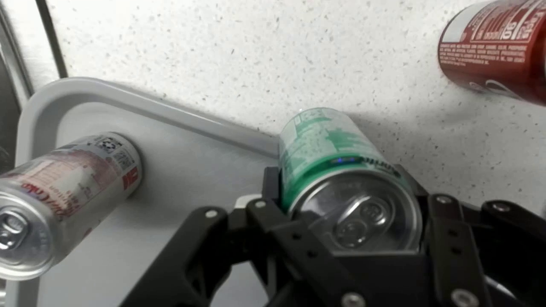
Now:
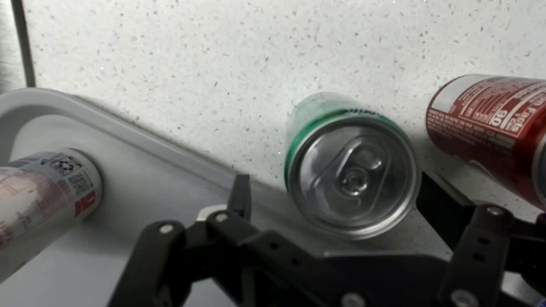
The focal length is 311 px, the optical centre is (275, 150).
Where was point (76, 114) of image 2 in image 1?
[110, 96]
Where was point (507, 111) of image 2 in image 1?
[517, 22]
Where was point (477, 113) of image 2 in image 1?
[487, 33]
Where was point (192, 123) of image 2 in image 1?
[215, 93]
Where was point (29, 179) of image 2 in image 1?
[81, 157]
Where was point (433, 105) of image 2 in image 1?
[444, 40]
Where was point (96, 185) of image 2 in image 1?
[136, 162]
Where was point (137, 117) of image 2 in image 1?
[164, 94]
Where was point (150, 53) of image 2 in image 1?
[168, 30]
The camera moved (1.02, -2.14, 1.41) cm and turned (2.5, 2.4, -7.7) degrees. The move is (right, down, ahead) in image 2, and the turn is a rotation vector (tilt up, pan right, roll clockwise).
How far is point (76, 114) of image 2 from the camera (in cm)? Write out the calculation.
Same point in image 1: (110, 96)
Lens distortion: small
With the camera's turn undone = (110, 96) rotated by (-2.5, -2.4, 7.7) degrees = (102, 86)
Disparity in y = 86 - 114 = -28 px
Pixels from centre = 86 - 150 = -64 px
Depth = (focal length * move down - pixels from centre * move ahead) / disparity = (311 * (-2.14) - (-64) * 1.41) / (-28) = (-665.54 - (-90.24)) / (-28) = -575.3 / (-28) = 20.5 cm
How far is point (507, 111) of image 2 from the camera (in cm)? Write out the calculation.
Same point in image 1: (517, 22)
Lens distortion: small
With the camera's turn undone = (517, 22) rotated by (-2.5, -2.4, 7.7) degrees = (507, 72)
Disparity in y = 72 - 111 = -39 px
Pixels from centre = 72 - 150 = -78 px
Depth = (focal length * move down - pixels from centre * move ahead) / disparity = (311 * (-2.14) - (-78) * 1.41) / (-39) = (-665.54 - (-109.98)) / (-39) = -555.56 / (-39) = 14.2 cm
